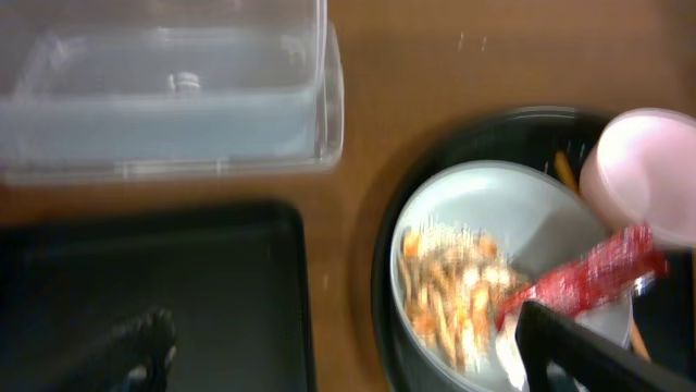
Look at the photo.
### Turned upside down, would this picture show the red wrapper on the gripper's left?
yes

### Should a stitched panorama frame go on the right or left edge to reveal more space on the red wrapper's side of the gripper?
right

